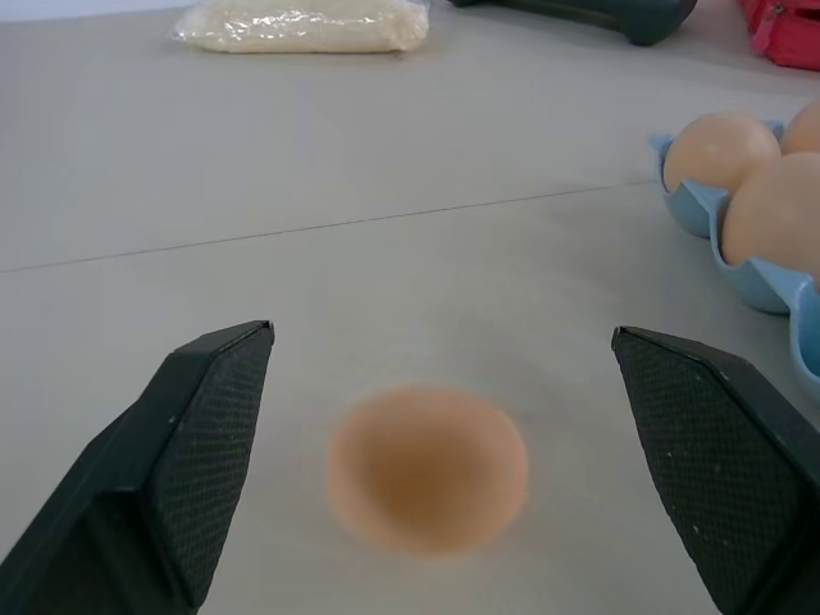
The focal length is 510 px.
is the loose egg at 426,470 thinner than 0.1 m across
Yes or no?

yes

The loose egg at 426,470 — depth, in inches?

I'd say 4.9 in.

